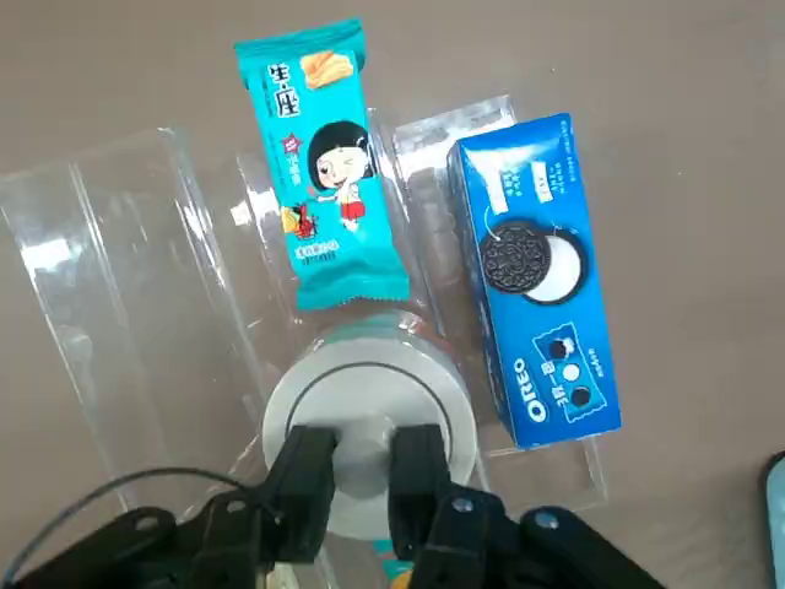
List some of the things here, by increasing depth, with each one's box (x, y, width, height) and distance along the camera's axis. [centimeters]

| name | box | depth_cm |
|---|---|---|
| teal snack packet | [236, 20, 174, 289] | 20.2 |
| light blue object | [373, 540, 39, 42] | 23.3 |
| blue Oreo box | [448, 114, 174, 334] | 25.0 |
| clear plastic tray | [0, 98, 605, 491] | 33.9 |

